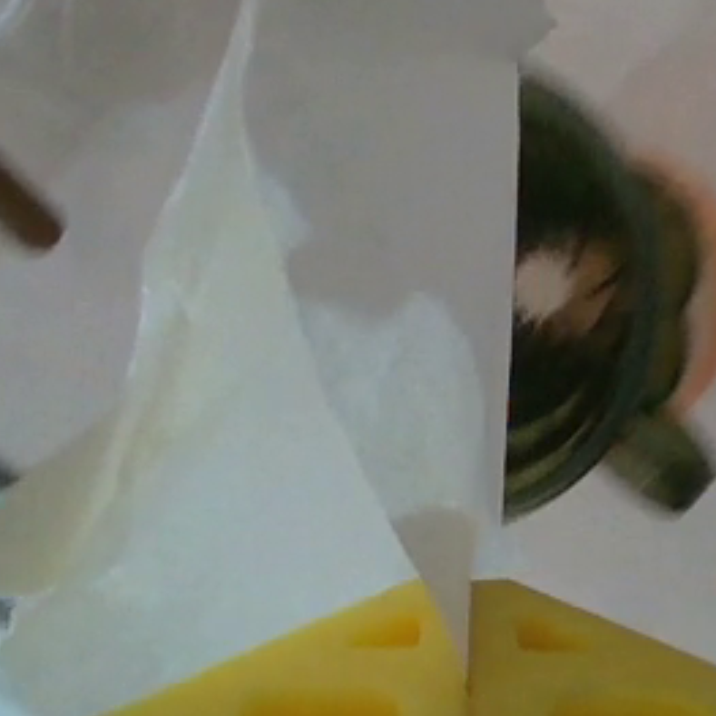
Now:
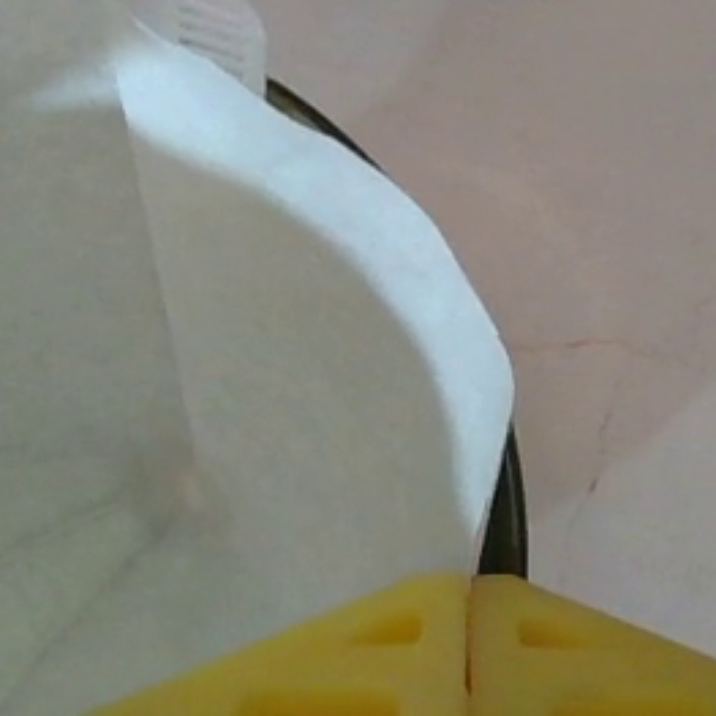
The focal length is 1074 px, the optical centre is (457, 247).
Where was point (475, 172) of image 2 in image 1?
out of view
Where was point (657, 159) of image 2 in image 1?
out of view
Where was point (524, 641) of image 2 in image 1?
on the gripper
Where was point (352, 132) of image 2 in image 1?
[646, 63]
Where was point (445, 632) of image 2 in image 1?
on the gripper
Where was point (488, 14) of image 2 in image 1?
out of view
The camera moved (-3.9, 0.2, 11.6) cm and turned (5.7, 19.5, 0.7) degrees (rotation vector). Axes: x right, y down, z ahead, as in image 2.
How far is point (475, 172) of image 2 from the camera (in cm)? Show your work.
In image 1: out of view, so can't triangulate
Depth: about 26.9 cm
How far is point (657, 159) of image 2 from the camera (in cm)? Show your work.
In image 1: out of view, so can't triangulate
Depth: about 26.8 cm
